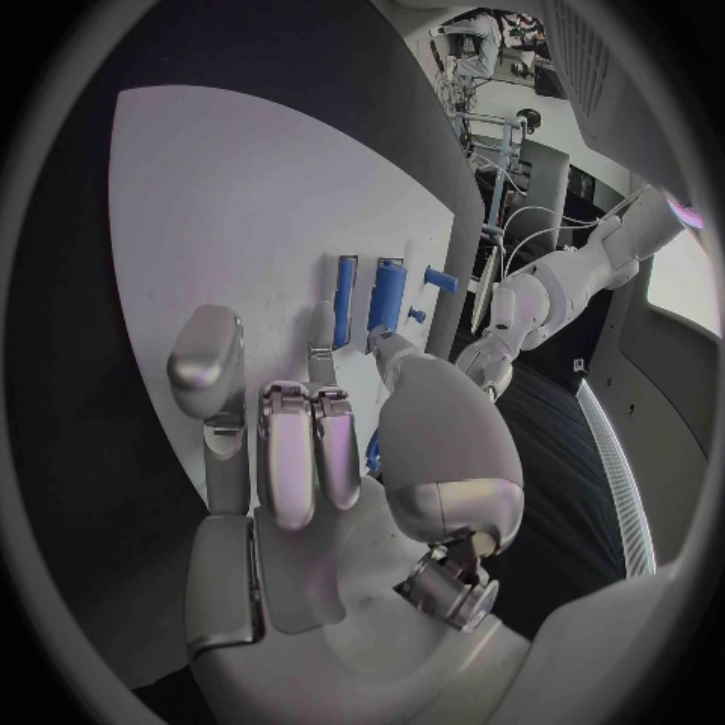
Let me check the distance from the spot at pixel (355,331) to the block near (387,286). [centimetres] 4 centimetres
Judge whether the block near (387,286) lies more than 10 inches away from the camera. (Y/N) N
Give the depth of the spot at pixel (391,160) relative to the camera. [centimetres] 14 centimetres
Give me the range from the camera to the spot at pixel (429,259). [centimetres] 26 centimetres
